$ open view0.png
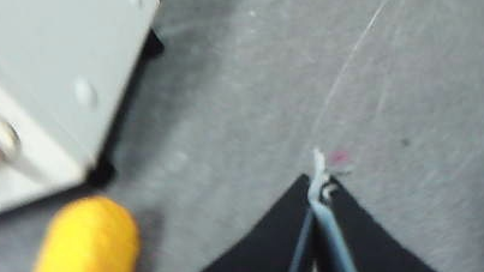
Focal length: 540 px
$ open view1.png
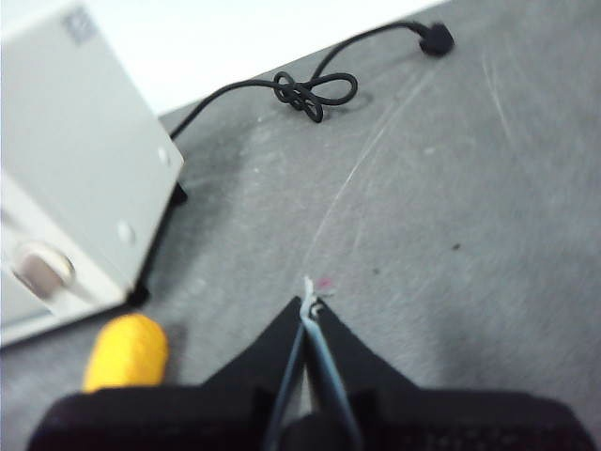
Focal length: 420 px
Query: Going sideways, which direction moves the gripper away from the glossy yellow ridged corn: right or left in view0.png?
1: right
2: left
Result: 1
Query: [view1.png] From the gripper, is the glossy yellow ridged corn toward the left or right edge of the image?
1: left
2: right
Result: 1
